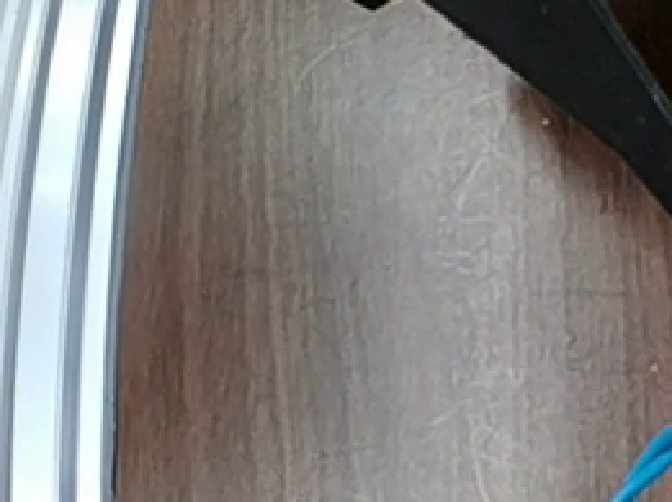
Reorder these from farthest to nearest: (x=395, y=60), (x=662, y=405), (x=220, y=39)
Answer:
(x=220, y=39) > (x=395, y=60) > (x=662, y=405)

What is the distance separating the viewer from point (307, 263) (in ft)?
0.672

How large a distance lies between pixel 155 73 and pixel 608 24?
0.173 metres

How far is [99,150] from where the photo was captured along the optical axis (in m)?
0.254

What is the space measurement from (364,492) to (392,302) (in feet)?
0.137

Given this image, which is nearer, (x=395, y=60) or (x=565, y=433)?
(x=565, y=433)

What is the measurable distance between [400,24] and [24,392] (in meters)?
0.149

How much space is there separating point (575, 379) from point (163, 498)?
108 mm

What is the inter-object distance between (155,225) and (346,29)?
7.3cm

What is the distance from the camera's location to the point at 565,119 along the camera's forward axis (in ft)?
0.591

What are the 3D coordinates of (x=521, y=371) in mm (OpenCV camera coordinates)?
(37, 24, 171)

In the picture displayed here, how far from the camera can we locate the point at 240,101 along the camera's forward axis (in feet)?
0.753

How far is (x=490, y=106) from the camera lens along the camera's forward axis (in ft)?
0.625

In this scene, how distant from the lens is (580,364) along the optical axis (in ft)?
0.542

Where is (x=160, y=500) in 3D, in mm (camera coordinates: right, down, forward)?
(-45, 62, 211)

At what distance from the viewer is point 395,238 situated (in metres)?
0.195

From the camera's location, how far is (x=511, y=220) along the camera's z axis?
181 millimetres

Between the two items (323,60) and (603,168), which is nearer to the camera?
(603,168)

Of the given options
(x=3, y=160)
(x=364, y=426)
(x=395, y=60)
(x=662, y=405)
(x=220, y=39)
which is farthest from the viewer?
(x=3, y=160)

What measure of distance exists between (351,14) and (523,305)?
0.090 meters

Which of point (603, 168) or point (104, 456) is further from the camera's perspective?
point (104, 456)

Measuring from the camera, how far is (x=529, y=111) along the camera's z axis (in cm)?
18.5

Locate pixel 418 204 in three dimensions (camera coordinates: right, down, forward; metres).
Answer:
(0.018, -0.010, 0.193)
